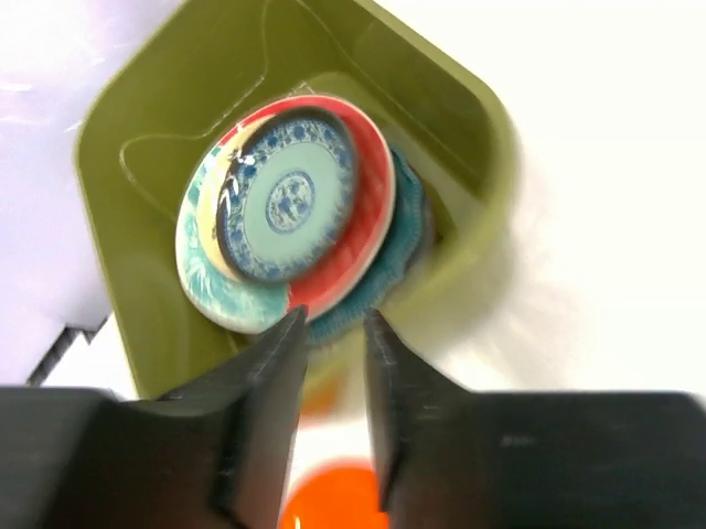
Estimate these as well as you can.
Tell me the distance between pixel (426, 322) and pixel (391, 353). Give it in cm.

27.7 cm

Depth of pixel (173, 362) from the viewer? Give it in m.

0.304 m

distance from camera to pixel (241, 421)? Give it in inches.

2.6 in

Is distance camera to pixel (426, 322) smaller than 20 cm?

no

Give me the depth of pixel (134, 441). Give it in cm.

4.1 cm

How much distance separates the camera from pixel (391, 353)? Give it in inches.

4.0 in

